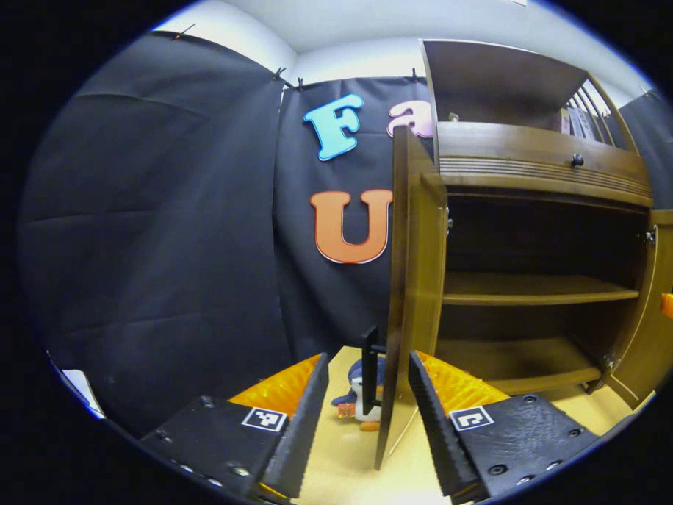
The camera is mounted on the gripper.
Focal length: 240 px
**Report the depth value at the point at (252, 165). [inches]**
The camera is 28.6 in from the point at (252, 165).

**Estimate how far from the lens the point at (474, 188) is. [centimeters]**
Estimated at 32.1 cm.

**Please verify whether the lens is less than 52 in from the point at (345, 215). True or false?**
true

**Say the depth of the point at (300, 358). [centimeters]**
Around 94.1 cm.

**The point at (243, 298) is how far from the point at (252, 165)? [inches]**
About 19.7 in.

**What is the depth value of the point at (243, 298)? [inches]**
That's 27.8 in.

